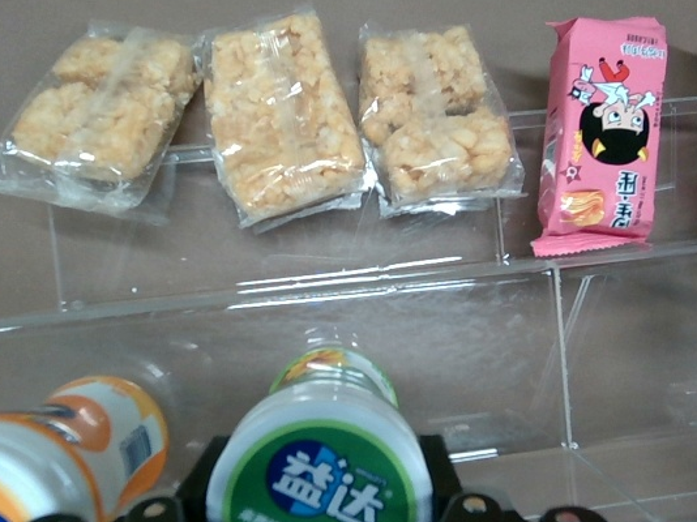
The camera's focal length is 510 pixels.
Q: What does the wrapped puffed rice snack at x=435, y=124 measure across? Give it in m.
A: 0.072 meters.
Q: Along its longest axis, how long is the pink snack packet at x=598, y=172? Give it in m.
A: 0.107 meters.
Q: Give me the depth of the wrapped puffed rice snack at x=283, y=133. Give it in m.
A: 0.246 meters.
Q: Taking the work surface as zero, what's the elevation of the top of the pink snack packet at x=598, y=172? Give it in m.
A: 0.067 meters.
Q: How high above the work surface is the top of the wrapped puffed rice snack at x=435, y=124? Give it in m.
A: 0.059 meters.
